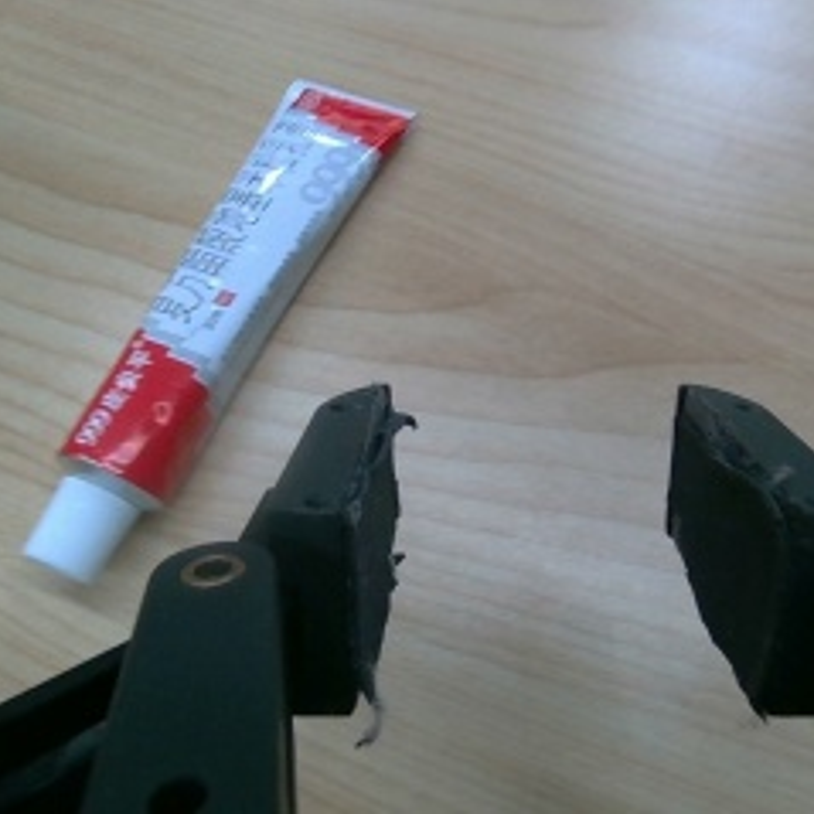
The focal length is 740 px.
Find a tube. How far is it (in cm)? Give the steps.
Pixel: (223, 287)
Opposite edges: (159, 296), (256, 358)
Span in the image = sqrt((256 - 159)^2 + (358 - 296)^2) = 115 px
Real span ≈ 2.3 cm
Depth = focal length * real span / span in the image = 740 * 2.3 / 115 = 14.8 cm
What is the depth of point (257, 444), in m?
0.156
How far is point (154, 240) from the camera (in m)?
0.174
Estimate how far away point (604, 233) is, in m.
0.186
